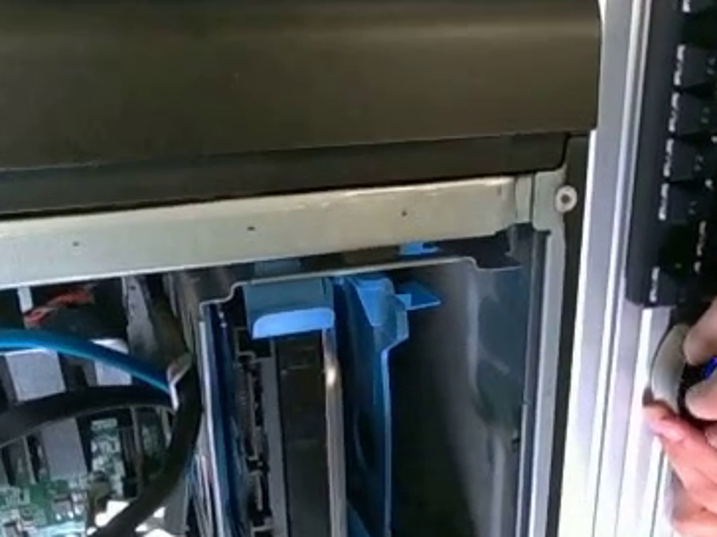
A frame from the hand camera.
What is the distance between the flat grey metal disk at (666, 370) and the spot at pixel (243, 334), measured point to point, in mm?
~291 mm
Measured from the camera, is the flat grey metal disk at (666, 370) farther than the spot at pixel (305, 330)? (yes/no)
Yes.
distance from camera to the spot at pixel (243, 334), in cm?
Maybe 15.6 cm.
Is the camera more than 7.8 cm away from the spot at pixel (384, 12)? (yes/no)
Yes.
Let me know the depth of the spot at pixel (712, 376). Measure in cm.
The spot at pixel (712, 376) sits about 34.2 cm away.
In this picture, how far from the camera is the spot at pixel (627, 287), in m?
The camera is 0.362 m from the spot at pixel (627, 287).
